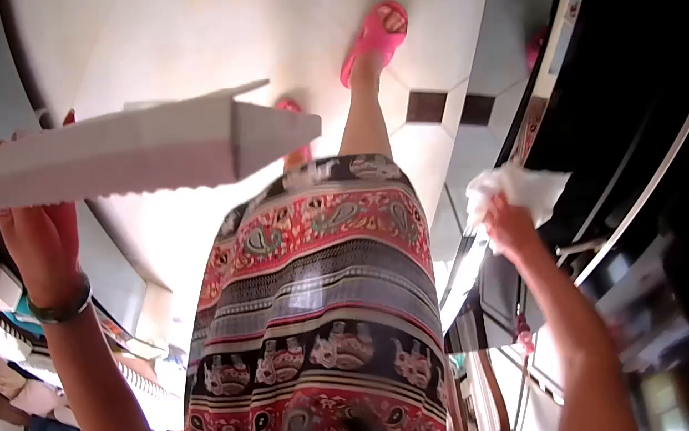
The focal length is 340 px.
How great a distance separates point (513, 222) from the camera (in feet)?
1.735

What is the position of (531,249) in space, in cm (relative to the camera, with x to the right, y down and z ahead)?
(30.6, 5.3, 50.2)

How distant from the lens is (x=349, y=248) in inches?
16.33

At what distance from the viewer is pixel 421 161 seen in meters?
0.904

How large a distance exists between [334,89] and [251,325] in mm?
573

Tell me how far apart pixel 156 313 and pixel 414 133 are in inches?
47.45

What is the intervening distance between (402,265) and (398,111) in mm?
542

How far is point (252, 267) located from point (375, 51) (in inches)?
19.68

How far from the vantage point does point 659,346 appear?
1689mm

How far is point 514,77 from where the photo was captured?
724mm

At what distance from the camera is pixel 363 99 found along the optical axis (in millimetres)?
660

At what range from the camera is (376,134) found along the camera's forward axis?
1.974 feet

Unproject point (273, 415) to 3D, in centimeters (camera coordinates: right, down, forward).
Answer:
(-8.9, 23.5, 35.1)

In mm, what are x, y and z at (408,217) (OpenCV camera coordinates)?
(87, 2, 466)

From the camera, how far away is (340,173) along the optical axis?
1.692 feet

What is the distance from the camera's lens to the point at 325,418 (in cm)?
33.9
